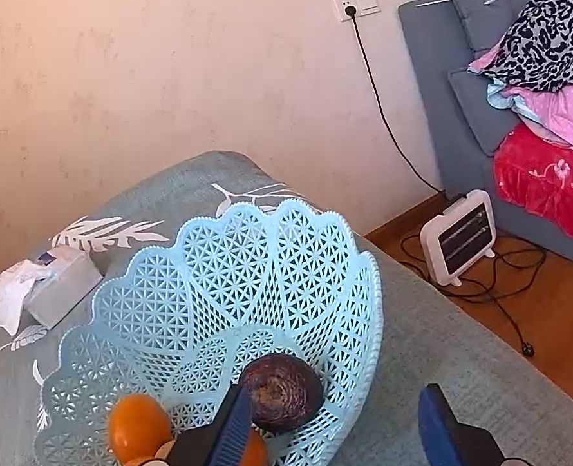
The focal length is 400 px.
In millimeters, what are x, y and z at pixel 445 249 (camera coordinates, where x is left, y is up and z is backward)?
(-504, -44, -1196)

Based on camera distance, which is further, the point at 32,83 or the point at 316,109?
the point at 316,109

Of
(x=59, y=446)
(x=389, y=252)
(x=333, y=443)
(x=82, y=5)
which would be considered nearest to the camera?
(x=333, y=443)

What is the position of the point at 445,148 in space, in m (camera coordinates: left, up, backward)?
(-0.601, 0.342, -1.423)

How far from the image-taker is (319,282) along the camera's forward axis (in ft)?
0.721

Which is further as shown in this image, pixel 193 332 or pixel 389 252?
pixel 389 252

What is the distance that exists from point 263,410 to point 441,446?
10.6 cm

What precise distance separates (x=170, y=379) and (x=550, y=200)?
120.3 centimetres

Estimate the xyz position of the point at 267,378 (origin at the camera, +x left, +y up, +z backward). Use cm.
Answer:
(1.0, -6.7, -17.4)

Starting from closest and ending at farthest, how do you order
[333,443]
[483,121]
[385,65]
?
[333,443] → [483,121] → [385,65]

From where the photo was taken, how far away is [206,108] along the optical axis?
1146mm

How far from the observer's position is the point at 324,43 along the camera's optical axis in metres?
1.218

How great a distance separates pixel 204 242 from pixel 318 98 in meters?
1.112

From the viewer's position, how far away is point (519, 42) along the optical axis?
1052mm

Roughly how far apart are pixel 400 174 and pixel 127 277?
137.4 cm

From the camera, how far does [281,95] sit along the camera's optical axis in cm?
122.4

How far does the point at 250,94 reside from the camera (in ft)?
3.875

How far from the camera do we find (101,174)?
1.074m

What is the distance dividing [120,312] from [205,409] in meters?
0.098

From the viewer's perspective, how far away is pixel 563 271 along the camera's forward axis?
1.068 metres

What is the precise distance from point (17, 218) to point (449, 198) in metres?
1.590

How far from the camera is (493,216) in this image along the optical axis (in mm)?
1338
